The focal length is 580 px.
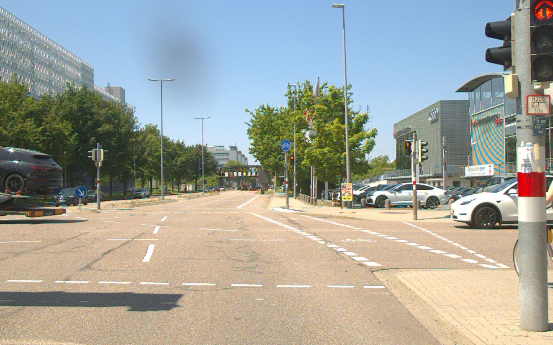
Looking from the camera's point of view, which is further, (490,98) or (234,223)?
(490,98)

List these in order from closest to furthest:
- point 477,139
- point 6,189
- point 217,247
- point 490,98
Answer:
1. point 217,247
2. point 6,189
3. point 490,98
4. point 477,139

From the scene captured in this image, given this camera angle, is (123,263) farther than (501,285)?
Yes

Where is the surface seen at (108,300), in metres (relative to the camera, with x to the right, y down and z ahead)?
(-2.09, 1.52, 7.25)

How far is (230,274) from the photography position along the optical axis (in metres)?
9.34

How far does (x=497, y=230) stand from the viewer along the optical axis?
55.4ft

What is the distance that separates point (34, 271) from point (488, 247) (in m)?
9.43

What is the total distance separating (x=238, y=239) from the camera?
1482 centimetres

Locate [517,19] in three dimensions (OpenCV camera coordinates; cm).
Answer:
(259, -156, 623)

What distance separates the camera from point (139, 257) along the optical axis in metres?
11.5

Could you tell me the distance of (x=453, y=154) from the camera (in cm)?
7530

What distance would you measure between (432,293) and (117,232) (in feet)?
37.9

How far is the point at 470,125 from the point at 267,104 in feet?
73.8

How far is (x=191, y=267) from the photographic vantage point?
10112 mm

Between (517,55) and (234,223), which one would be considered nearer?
(517,55)

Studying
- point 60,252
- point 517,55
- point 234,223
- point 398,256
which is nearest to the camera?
point 517,55

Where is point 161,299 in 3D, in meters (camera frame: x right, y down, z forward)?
(-1.44, 1.53, 7.36)

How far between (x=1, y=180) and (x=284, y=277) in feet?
51.5

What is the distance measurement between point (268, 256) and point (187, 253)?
5.64ft

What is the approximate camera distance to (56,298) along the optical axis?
7419 millimetres

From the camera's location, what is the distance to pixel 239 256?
38.1 ft

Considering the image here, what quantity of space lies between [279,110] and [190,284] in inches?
2261

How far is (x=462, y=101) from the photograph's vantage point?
75390 mm
